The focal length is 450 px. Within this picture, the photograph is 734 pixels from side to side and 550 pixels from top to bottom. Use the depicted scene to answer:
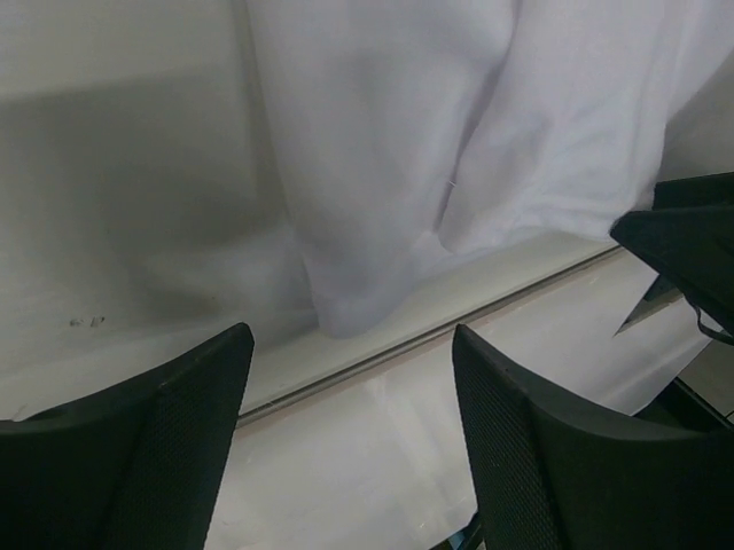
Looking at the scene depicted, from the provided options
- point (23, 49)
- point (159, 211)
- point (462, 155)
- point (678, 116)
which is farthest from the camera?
point (678, 116)

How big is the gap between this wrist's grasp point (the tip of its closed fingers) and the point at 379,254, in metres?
0.04

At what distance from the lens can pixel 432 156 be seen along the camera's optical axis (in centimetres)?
15.3

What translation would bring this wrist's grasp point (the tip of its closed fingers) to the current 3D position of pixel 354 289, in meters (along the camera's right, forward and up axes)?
(0.001, 0.025, 0.013)

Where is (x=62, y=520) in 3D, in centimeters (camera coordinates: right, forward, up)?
(-4.2, 6.1, -3.3)

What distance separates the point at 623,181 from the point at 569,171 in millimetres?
33

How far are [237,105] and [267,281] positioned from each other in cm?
6.1

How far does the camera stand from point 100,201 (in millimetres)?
107

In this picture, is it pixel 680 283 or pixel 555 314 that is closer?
pixel 680 283

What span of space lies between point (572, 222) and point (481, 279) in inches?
2.03

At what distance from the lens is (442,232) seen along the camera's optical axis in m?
0.18

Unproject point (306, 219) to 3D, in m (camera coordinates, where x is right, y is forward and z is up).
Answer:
(-0.019, 0.143, 0.019)

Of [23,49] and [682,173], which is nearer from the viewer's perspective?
[23,49]

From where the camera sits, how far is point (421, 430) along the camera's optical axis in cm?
30.3

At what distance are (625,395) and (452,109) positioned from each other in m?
0.65

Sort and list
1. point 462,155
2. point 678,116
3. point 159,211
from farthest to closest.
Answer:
point 678,116, point 462,155, point 159,211

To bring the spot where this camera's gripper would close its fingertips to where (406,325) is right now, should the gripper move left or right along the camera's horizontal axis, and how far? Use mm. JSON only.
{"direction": "right", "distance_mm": 25}

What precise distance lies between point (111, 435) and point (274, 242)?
84mm

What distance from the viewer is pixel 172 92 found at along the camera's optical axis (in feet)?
0.33

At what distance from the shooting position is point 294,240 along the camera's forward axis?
5.77 inches

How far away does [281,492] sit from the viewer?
254 mm

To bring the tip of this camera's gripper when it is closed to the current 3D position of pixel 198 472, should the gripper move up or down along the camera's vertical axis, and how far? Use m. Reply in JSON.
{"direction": "down", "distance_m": 0.028}

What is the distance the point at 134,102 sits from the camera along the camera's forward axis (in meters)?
0.10

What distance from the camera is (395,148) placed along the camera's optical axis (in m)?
0.14

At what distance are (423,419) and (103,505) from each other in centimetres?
24.4

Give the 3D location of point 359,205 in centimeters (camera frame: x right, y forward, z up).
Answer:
(-0.3, 15.1, 2.5)

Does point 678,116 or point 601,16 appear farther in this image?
point 678,116
